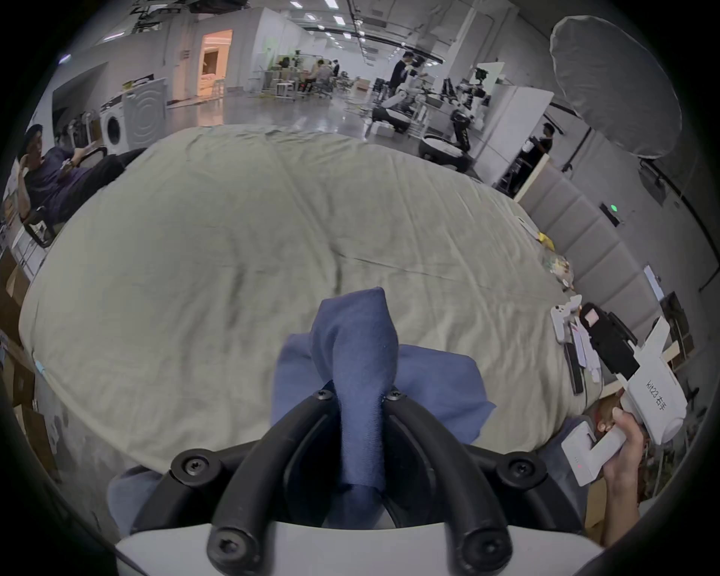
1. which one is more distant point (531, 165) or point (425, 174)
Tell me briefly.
Point (531, 165), I'd say.
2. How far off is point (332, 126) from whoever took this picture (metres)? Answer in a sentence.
It's about 2.606 meters away.
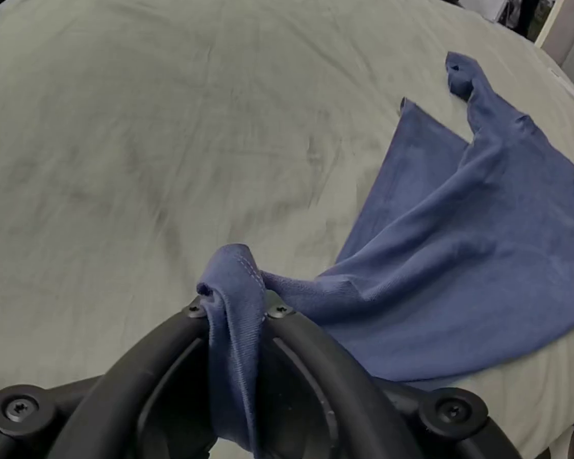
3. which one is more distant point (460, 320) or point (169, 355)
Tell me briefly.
Point (460, 320), I'd say.
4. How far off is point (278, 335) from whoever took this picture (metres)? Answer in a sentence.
It's about 0.084 meters away.
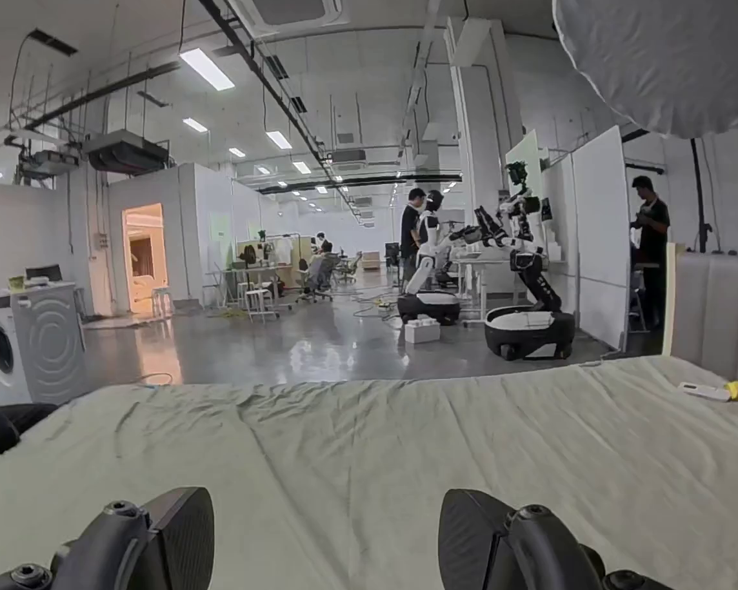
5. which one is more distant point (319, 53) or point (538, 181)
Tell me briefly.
Point (319, 53), I'd say.
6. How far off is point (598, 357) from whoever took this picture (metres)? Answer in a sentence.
It's about 2.549 meters away.
